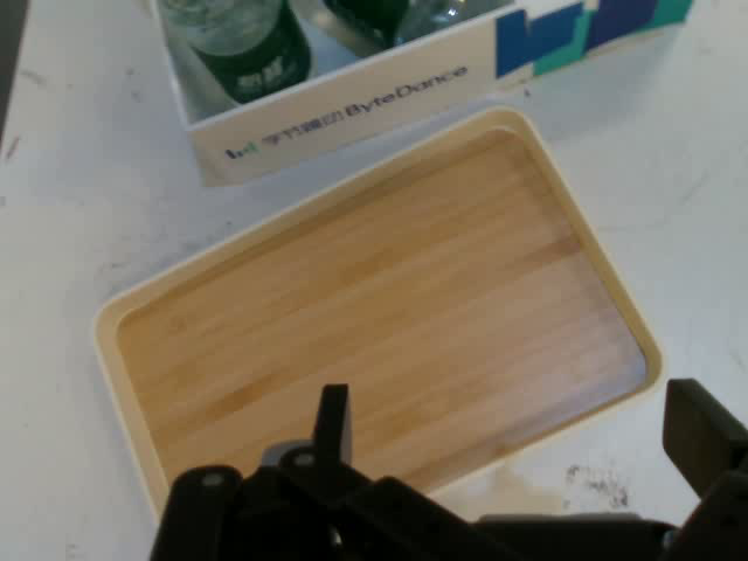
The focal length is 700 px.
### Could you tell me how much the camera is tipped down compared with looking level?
Approximately 74°.

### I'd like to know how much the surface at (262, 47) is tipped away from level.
Approximately 88°.

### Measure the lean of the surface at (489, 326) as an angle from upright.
Approximately 90°.

